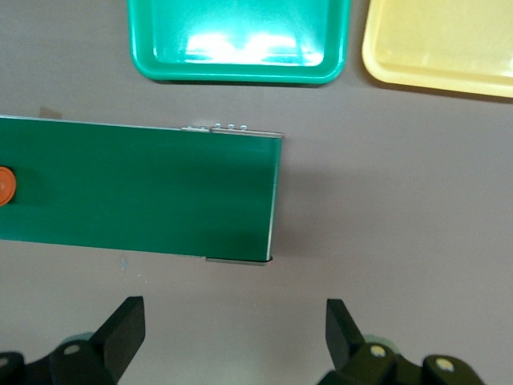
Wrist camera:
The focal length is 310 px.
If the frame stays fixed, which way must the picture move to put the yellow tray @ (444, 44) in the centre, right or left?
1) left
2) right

1

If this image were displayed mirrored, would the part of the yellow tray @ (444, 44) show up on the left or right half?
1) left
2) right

1

